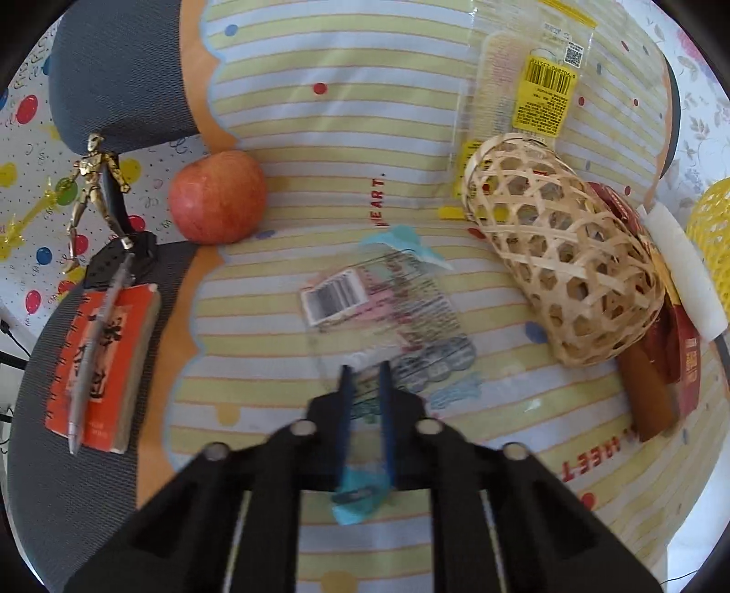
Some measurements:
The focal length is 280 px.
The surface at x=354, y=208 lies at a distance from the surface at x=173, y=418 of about 20 cm.
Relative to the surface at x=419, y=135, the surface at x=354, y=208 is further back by 5 cm.
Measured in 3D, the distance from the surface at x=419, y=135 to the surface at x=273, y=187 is 12 cm.
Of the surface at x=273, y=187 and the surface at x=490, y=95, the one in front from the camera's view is the surface at x=490, y=95.
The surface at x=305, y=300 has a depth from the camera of 15 cm.
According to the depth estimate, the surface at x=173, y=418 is 11 cm from the camera.
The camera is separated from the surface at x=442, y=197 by 22 cm.
